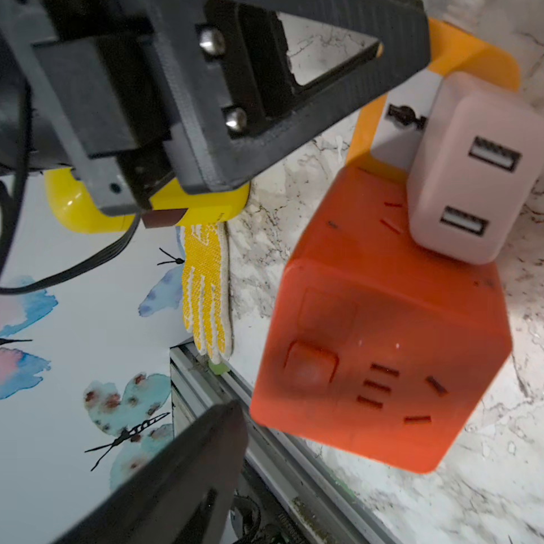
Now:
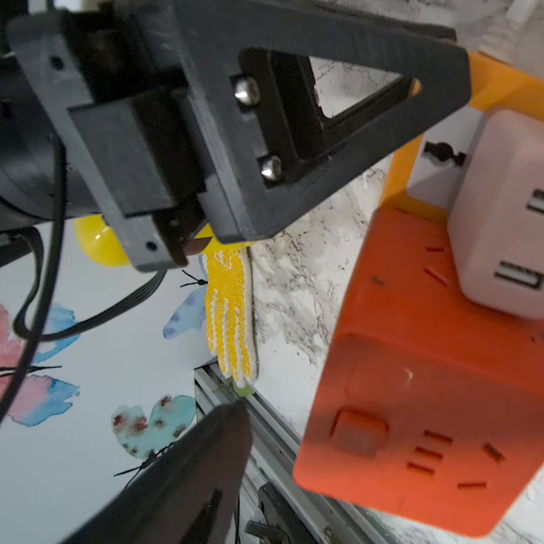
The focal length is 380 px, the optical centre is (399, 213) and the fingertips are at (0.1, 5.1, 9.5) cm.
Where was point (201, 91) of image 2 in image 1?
[166, 37]
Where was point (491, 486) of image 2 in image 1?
[434, 419]
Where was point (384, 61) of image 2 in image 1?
[347, 20]
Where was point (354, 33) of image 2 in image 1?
out of view
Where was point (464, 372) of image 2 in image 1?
[406, 303]
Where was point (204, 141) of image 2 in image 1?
[169, 88]
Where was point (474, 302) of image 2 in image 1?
[423, 247]
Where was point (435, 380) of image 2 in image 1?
[382, 314]
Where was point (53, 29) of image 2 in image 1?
out of view
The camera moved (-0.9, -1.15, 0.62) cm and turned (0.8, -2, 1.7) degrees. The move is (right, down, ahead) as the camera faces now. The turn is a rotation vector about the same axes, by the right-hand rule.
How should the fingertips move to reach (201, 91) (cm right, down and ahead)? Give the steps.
Same point in image 1: (166, 37)
Lens distortion: small, but non-square pixels can throw off triangulation
Depth ≈ 9.4 cm
Right of the camera ≈ -4.9 cm
Down from the camera ≈ -2.8 cm
From the fingertips = (right, down, depth) - fingertips = (-4.9, -2.8, 9.4) - (0.1, 5.1, 9.5) = (-5.0, -7.9, -0.1) cm
If I closed now, would that point be between the fingertips? no
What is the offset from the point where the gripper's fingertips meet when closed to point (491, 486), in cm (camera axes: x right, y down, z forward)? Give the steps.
Same point in image 1: (434, 419)
Lens distortion: small
Corrected for the turn = (434, 419) rotated by (-0.8, 2, -1.7) degrees = (454, 425)
Shift in y = 425 - 486 = -61 px
Pixels from centre = 425 - 213 = 212 px
Depth = (focal length * move down - pixels from centre * move ahead) / shift = (380 * (-1.15) - 212 * 0.62) / (-61) = (-437 - 131.44) / (-61) = -568.44 / (-61) = 9.3 cm
Right of the camera ≈ 2.3 cm
Down from the camera ≈ 6.2 cm
From the fingertips = (right, down, depth) - fingertips = (2.3, 6.2, 9.3) - (0.1, 5.1, 9.5) = (2.2, 1.1, -0.2) cm
If I closed now, would that point be between the fingertips? maybe
